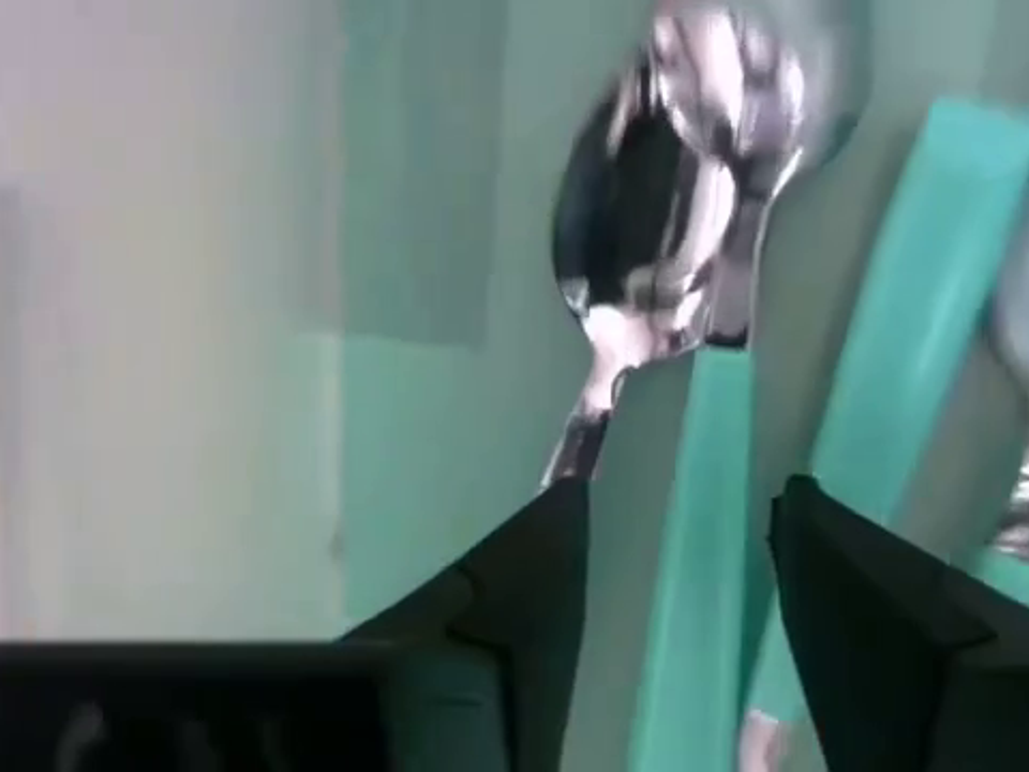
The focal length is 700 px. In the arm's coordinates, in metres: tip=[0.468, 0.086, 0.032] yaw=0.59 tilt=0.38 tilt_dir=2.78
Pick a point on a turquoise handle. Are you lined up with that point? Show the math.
Turquoise handle: at (689, 687)
Where the gripper would land: (693, 492)
Gap right in the image ≈ 0.000 m
Gap up in the image ≈ -0.036 m
Image right, in the arm's axes = (cos(yaw), sin(yaw)) = (cos(0.59), sin(0.59)) = (0.831, 0.556)
Image up, in the arm's axes = (-sin(yaw), cos(yaw)) = (-0.556, 0.831)
Move = gap right × image right + gap up × image up = 0.000 × (0.831, 0.556) + (-0.036) × (-0.556, 0.831) = (0.020, -0.030) m
New position = tip + move = (0.468, 0.086) + (0.020, -0.030) = (0.488, 0.056) m
Length of the move = √(0.020² + (-0.030)²) = 0.036 m
Lined up (within 0.02 m)? 0.036 ≥ 0.02, so no
